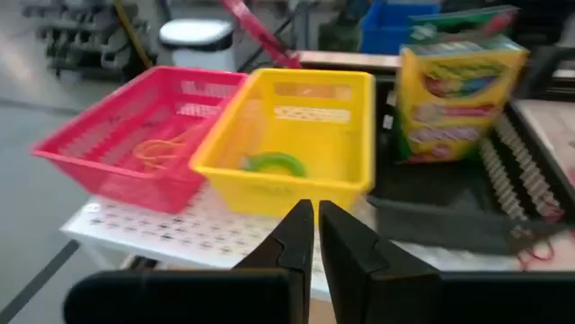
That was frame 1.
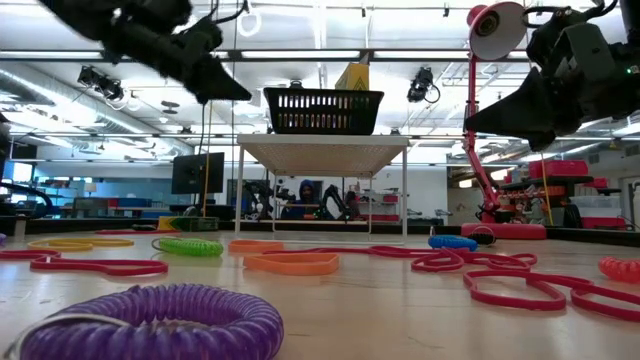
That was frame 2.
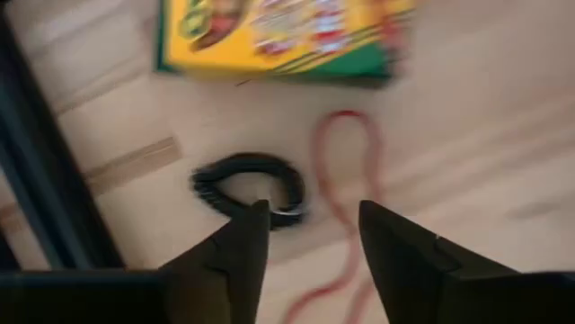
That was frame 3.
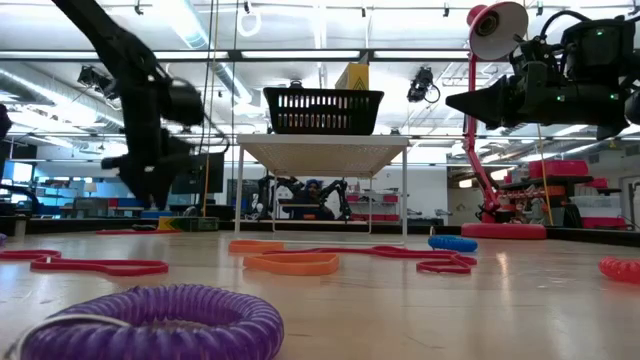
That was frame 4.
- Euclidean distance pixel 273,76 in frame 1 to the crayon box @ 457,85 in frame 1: 16 cm
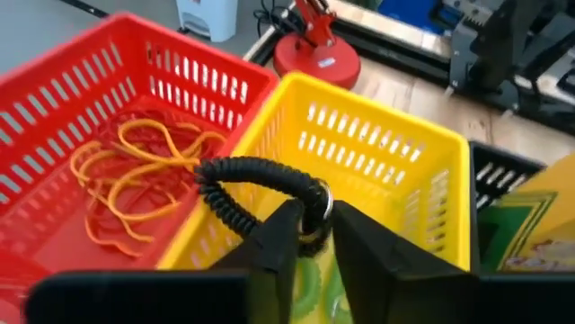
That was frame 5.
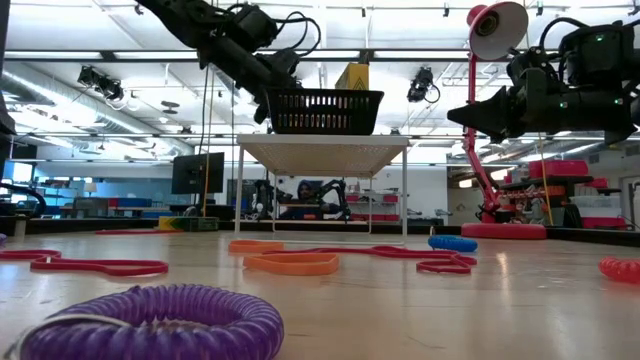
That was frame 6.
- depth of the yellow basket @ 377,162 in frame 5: 20 cm
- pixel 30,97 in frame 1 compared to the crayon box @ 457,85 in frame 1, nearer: the crayon box @ 457,85 in frame 1
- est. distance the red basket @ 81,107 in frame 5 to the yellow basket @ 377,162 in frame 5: 19 cm
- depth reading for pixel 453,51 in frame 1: 20 cm
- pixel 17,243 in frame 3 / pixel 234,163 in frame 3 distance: 12 cm
